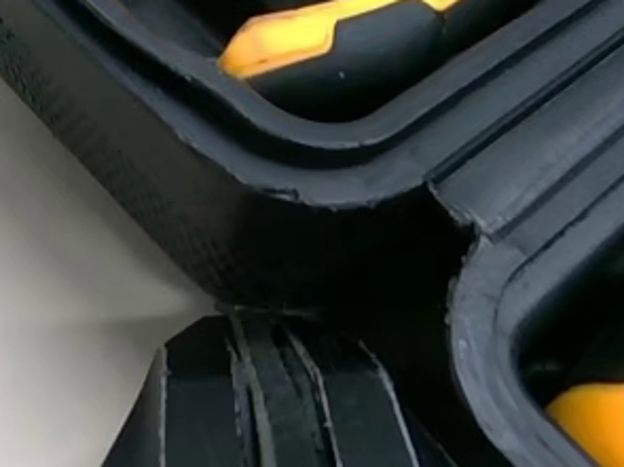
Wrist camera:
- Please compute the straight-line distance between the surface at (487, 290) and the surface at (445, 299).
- 0.4 centimeters
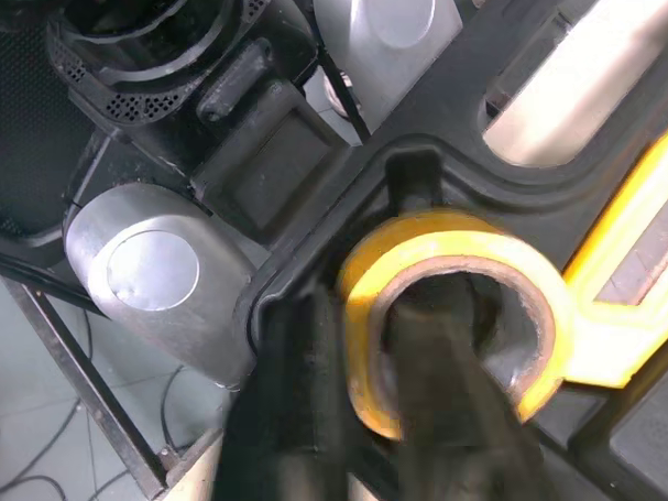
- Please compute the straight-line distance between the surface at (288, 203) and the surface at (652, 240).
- 8.4 centimeters
